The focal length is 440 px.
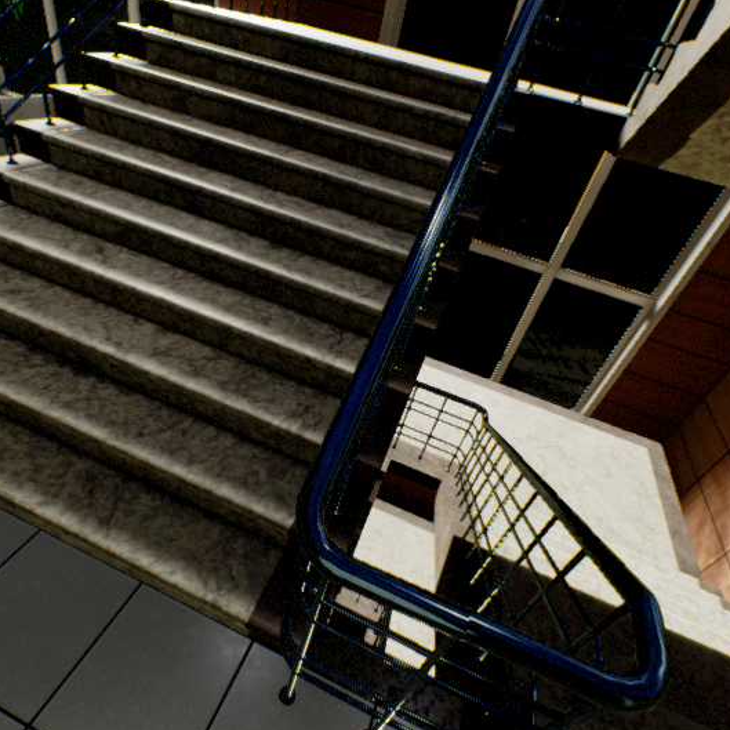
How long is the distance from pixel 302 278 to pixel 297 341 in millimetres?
337

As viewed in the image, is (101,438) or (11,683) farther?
(101,438)

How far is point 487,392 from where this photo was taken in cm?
625

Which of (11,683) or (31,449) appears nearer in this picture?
(11,683)

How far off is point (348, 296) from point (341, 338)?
20 cm

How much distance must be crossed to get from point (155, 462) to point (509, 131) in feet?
8.21

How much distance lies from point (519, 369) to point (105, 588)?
230 inches

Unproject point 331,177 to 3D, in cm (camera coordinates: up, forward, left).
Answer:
(100, 238, 18)

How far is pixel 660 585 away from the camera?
372cm

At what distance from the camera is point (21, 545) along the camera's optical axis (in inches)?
67.5

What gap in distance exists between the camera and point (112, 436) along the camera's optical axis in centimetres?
180

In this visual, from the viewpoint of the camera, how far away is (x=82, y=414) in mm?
1855

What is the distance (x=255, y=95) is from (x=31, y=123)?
1.34 m

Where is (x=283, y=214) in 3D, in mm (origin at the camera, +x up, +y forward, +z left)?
(771, 2267, 422)

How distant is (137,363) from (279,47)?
2384 millimetres

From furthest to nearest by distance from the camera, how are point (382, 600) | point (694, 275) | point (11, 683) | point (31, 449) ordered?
1. point (694, 275)
2. point (31, 449)
3. point (11, 683)
4. point (382, 600)

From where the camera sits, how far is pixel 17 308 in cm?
204

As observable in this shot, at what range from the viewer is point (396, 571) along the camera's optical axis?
7571 millimetres

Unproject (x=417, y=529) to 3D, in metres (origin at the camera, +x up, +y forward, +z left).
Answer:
(-3.11, 8.34, -0.98)

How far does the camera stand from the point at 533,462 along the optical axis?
5.32 m

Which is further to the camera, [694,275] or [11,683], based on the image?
[694,275]

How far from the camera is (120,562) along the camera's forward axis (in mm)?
1610

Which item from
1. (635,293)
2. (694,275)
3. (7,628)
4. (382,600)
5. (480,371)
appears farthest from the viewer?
(480,371)
